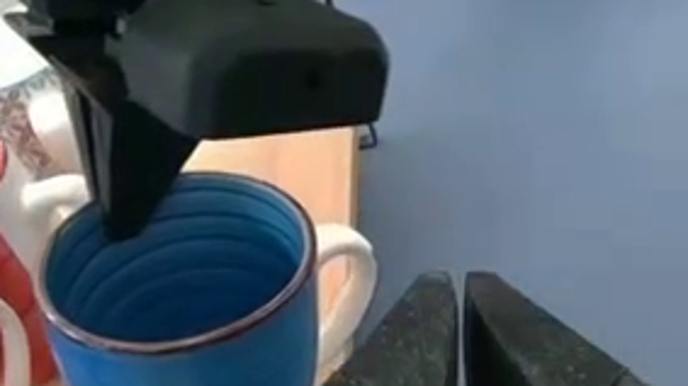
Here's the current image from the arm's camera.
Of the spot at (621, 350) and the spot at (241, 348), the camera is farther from the spot at (621, 350).
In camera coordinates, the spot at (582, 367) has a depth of 7.4 cm.
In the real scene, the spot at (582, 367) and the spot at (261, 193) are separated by 20.9 cm, point to point.
